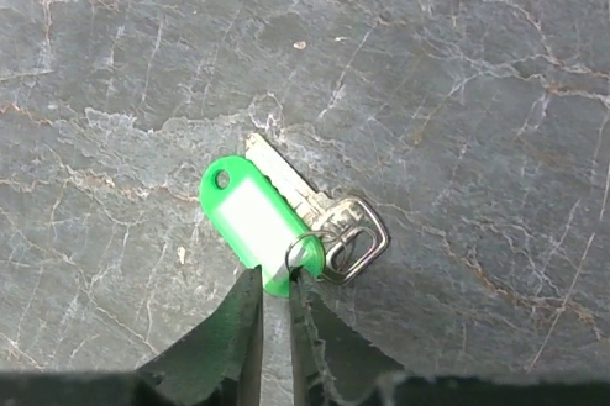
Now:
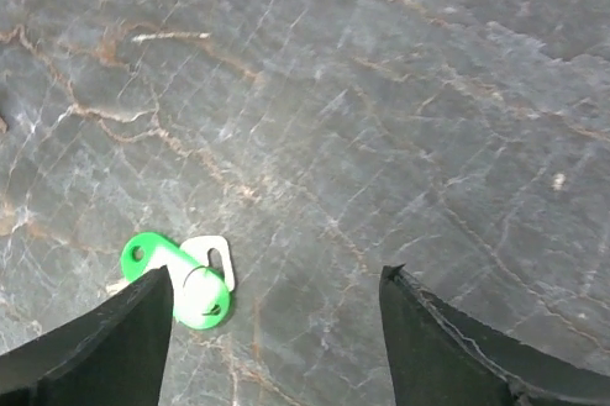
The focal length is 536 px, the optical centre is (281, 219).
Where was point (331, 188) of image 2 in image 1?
[4, 310]
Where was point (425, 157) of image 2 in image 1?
[68, 260]
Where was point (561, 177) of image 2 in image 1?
[182, 249]
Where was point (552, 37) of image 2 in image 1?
[140, 109]
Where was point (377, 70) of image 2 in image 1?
[9, 186]
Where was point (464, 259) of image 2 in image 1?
[124, 353]
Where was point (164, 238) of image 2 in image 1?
out of view
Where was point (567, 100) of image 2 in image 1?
[168, 170]
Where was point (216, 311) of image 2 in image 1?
out of view
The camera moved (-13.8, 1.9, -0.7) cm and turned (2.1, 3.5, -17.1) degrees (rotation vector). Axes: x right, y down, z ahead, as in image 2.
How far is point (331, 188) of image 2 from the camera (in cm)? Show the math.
Same point in image 1: (4, 310)
Lens distortion: small
Corrected for the turn = (4, 310) rotated by (-2.1, -3.5, 17.1) degrees = (-58, 240)
Shift in x = -58 - 331 = -389 px
Pixels from centre = -58 - 281 = -339 px
Depth = (focal length * move right - pixels from centre * move ahead) / shift = (536 * (-13.8) - (-339) * (-0.7)) / (-389) = (-7396.8 - 237.3) / (-389) = -7634.1 / (-389) = 19.6 cm
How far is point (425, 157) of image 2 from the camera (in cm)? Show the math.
Same point in image 1: (68, 260)
Lens distortion: small
Corrected for the turn = (68, 260) rotated by (-2.1, -3.5, 17.1) degrees = (24, 210)
Shift in x = 24 - 425 = -401 px
Pixels from centre = 24 - 281 = -257 px
Depth = (focal length * move right - pixels from centre * move ahead) / shift = (536 * (-13.8) - (-257) * (-0.7)) / (-401) = (-7396.8 - 179.9) / (-401) = -7576.7 / (-401) = 18.9 cm
